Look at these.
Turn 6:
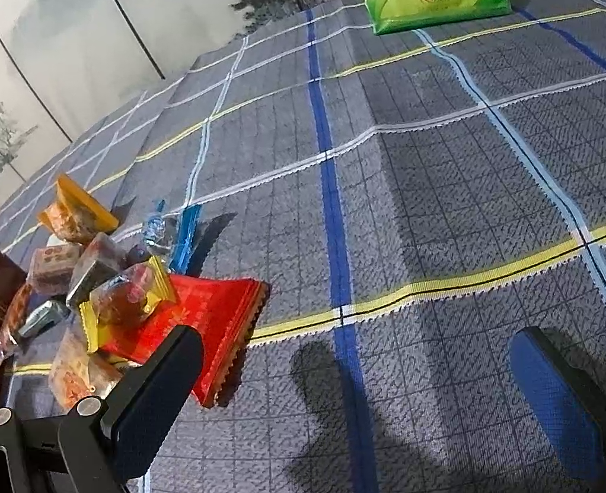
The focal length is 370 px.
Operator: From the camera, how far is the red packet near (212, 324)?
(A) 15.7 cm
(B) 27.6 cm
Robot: (A)
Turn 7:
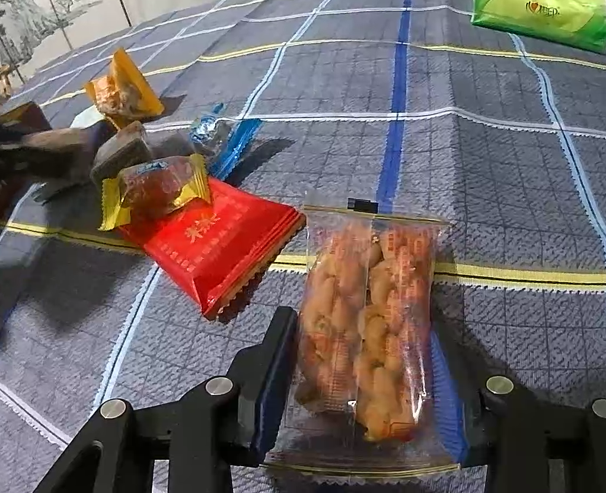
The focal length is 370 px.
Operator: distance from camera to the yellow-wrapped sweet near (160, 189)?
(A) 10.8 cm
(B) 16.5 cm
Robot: (B)
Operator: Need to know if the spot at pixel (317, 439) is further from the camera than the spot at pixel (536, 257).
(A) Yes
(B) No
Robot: (B)
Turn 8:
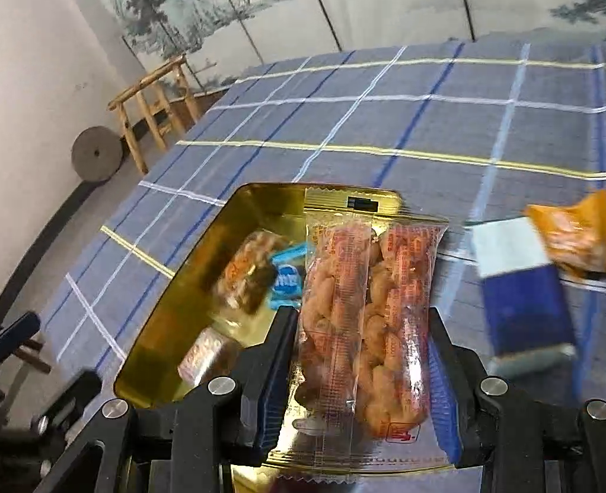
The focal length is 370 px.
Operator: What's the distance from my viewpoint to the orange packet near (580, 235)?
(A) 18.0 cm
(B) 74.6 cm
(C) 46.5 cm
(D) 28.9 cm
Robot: (A)
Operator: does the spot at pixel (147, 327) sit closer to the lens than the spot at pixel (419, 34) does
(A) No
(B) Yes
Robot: (B)
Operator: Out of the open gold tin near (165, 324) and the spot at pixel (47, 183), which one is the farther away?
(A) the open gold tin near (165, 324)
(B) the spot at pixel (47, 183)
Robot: (B)
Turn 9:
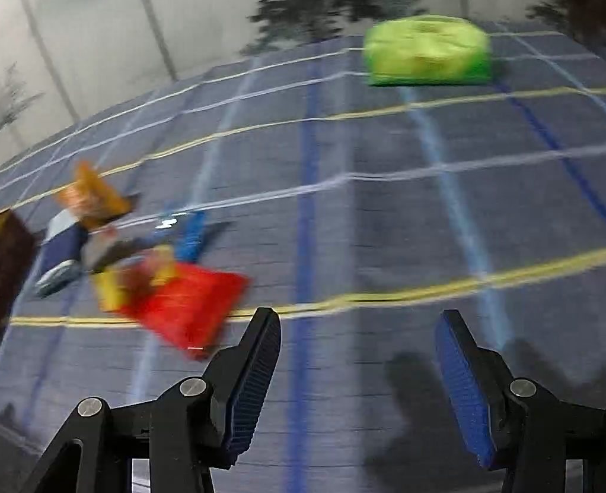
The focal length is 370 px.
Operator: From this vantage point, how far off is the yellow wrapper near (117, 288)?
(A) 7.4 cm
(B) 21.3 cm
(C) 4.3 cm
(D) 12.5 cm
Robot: (B)
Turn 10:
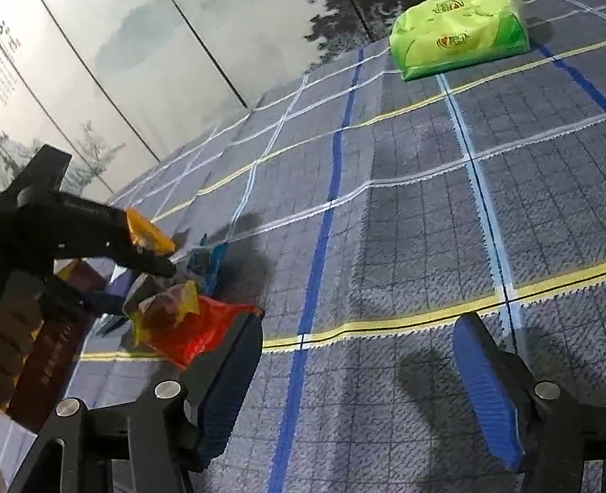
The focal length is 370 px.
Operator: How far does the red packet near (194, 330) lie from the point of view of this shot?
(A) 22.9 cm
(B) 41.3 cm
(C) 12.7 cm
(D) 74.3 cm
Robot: (A)
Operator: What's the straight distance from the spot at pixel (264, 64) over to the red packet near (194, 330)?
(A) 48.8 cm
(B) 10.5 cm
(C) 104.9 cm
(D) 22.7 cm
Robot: (C)
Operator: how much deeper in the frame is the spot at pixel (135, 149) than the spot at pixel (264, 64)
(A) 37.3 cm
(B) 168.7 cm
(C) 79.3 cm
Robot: (A)
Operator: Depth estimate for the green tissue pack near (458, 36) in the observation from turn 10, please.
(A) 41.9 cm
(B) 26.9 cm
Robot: (B)
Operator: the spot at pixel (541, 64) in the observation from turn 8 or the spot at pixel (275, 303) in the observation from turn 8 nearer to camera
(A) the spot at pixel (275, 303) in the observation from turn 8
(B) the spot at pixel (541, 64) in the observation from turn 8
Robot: (A)
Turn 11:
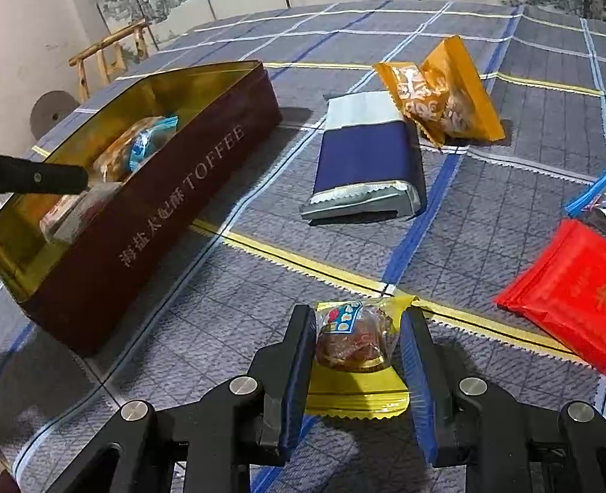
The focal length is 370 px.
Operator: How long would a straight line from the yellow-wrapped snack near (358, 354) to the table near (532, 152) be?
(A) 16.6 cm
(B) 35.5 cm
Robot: (A)
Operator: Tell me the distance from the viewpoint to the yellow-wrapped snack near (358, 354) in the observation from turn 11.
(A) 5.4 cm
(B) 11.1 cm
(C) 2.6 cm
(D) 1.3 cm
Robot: (B)
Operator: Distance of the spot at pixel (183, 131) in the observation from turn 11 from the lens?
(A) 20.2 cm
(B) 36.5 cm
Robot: (A)
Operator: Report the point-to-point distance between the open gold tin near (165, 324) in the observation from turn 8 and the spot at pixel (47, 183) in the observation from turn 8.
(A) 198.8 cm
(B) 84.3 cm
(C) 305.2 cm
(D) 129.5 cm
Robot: (C)
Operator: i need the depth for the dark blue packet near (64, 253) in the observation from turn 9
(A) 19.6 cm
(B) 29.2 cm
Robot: (B)
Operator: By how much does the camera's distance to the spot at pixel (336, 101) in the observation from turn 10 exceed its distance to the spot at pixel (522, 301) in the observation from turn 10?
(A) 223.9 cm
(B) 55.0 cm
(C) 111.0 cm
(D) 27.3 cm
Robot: (D)
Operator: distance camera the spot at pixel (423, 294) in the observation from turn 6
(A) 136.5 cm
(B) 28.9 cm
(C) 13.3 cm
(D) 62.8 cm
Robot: (C)
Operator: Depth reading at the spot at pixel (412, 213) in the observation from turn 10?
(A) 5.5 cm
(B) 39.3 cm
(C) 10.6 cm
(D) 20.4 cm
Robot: (D)
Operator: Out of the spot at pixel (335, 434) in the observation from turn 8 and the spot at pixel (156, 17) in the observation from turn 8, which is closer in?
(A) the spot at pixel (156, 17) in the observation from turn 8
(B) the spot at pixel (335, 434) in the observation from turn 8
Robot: (B)
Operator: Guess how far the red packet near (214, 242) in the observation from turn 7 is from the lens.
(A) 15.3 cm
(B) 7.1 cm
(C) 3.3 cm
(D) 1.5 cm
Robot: (A)
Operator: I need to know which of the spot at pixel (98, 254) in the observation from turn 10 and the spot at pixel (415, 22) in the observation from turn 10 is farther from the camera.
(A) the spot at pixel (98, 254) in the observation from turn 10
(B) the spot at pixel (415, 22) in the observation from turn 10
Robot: (B)
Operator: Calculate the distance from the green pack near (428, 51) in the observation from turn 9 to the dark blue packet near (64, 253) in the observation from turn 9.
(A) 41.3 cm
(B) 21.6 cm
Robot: (A)
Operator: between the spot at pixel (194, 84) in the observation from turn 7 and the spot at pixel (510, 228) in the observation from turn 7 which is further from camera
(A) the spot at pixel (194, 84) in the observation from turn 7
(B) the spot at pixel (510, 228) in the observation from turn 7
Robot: (A)
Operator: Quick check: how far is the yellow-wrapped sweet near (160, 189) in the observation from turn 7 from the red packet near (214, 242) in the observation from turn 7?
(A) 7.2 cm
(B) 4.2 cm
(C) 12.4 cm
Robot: (B)
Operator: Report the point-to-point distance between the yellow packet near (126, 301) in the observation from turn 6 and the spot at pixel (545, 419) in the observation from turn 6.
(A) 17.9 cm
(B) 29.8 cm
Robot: (A)
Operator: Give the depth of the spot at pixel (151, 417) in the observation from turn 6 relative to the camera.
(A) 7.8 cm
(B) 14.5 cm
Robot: (A)
